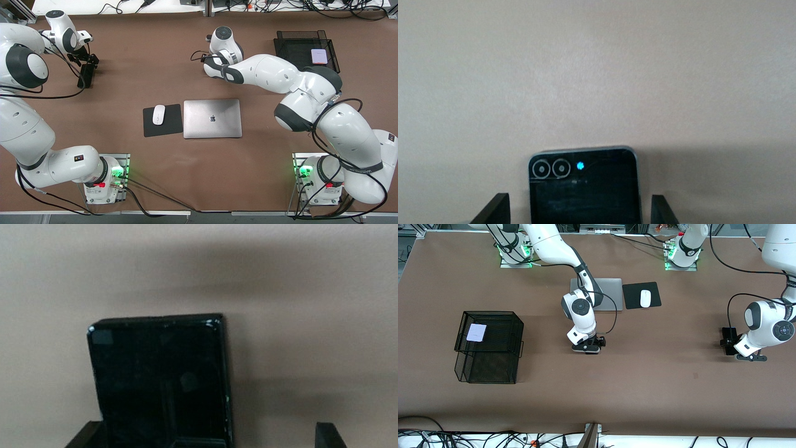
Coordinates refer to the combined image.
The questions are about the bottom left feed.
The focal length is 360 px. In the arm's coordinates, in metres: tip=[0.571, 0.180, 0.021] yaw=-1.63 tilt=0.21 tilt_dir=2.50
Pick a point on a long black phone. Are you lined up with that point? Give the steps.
Long black phone: pixel (166, 416)
Spot straight below the gripper: (217, 409)
Gap right in the image: about -0.027 m
Gap up in the image: about -0.006 m
Image right, in the arm's axes = (cos(yaw), sin(yaw)) = (cos(-1.63), sin(-1.63)) = (-0.059, -0.998)
Image up, in the arm's axes = (-sin(yaw), cos(yaw)) = (0.998, -0.059)
Move = gap right * image right + gap up * image up = -0.027 * (-0.059, -0.998) + (-0.006) * (0.998, -0.059) = (-0.004, 0.027) m
Target = tip + move = (0.571, 0.180) + (-0.004, 0.027) = (0.567, 0.207) m
Length of the move = sqrt((-0.004)^2 + 0.027^2) = 0.027 m
Lined up (within 0.02 m)? 0.027 >= 0.02, so no
